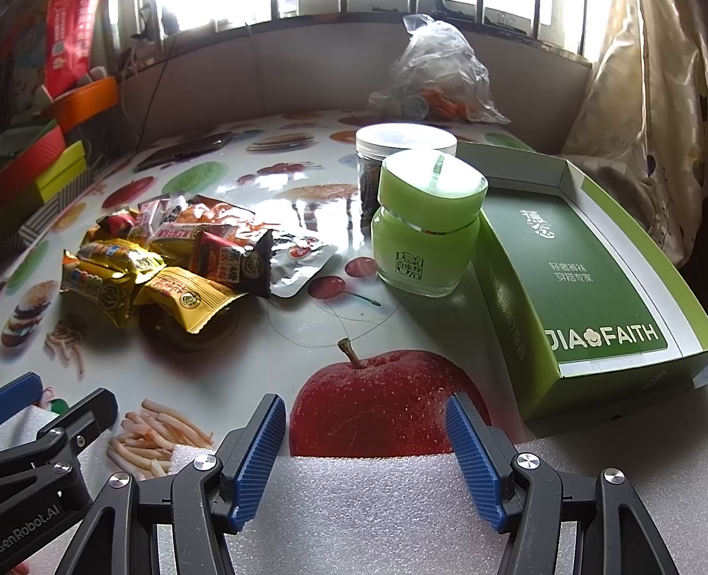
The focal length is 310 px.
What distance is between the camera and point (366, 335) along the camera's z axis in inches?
5.84

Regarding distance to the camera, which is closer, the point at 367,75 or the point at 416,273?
the point at 416,273

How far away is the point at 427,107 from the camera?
1.529 feet

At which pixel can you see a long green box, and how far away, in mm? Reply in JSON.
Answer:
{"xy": [584, 278], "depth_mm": 170}

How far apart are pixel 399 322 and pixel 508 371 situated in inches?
2.31

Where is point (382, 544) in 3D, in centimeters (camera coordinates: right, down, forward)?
(0.8, 8.2, 7.6)

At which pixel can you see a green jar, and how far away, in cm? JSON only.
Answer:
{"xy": [428, 227], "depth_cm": 13.4}

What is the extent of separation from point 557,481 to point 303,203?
24.3 cm

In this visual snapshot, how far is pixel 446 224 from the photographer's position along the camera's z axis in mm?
131

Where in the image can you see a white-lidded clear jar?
[392, 136]

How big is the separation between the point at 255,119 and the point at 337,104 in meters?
0.168

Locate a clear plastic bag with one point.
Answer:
(434, 69)

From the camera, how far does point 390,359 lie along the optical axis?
138 mm

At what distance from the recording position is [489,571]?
0.206 feet

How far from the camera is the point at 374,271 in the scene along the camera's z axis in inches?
7.15

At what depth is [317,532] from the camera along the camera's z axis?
8.0 centimetres

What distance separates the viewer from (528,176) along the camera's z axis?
0.269m

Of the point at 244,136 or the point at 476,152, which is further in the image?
the point at 244,136

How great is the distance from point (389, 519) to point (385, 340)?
0.267ft

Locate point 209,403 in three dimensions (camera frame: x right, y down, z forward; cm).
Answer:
(-6.5, 5.0, 12.3)

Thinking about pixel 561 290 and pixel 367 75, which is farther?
pixel 367 75
